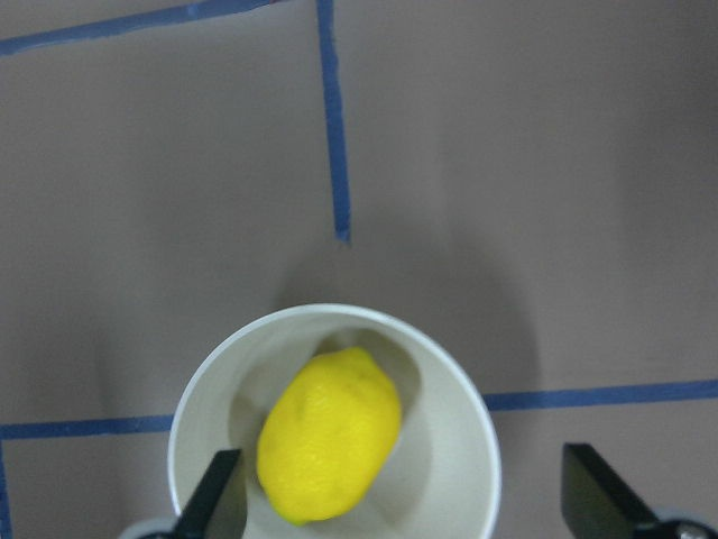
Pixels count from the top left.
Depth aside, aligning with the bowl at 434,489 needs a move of 27 mm right and 74 mm down.
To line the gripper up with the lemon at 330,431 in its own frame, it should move 27 mm left and 27 mm down.
